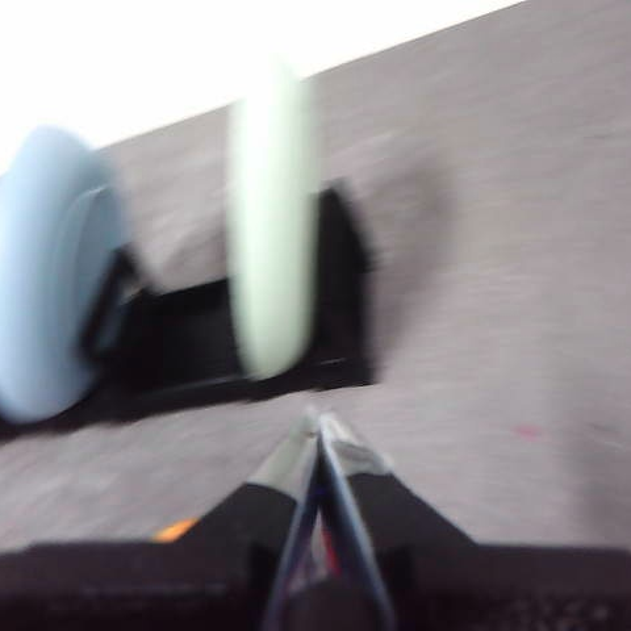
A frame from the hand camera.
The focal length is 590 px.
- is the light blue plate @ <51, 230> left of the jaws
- yes
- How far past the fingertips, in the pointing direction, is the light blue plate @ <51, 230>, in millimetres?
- 208 millimetres forward.
